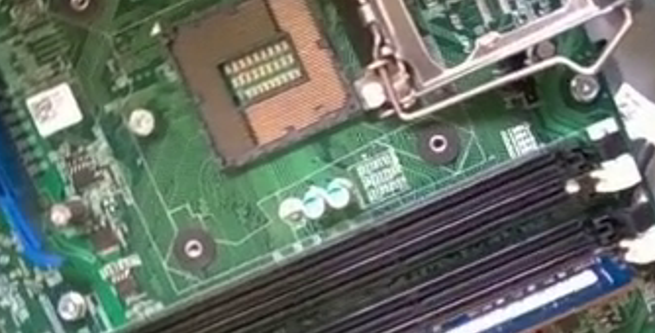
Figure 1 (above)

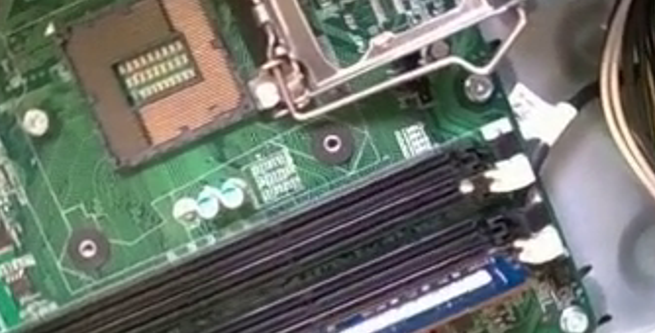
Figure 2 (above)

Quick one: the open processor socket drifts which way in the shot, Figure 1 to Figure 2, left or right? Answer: Left.
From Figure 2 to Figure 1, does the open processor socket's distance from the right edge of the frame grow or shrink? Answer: Shrink.
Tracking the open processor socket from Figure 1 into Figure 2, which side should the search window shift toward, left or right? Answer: Left.
